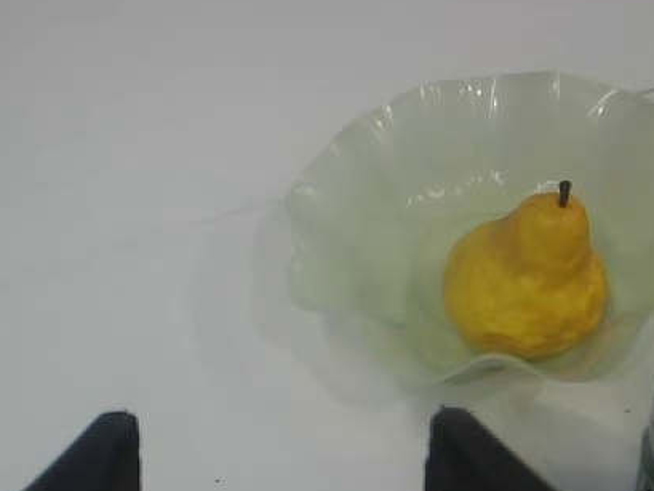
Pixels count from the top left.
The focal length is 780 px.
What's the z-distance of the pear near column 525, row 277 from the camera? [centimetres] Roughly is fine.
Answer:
36
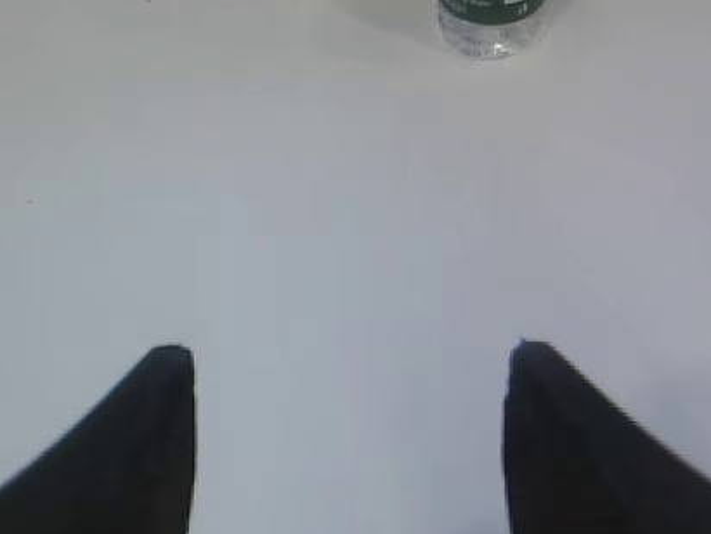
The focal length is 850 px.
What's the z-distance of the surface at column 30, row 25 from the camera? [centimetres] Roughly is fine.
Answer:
52
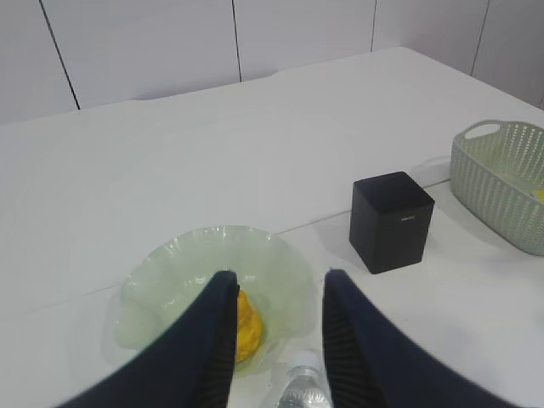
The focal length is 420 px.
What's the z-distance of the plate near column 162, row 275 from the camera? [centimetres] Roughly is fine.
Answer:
51
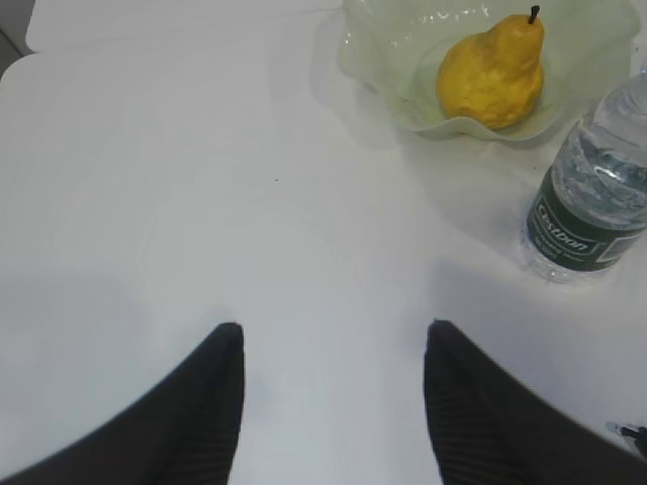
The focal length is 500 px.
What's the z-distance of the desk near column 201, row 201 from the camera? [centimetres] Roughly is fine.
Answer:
39
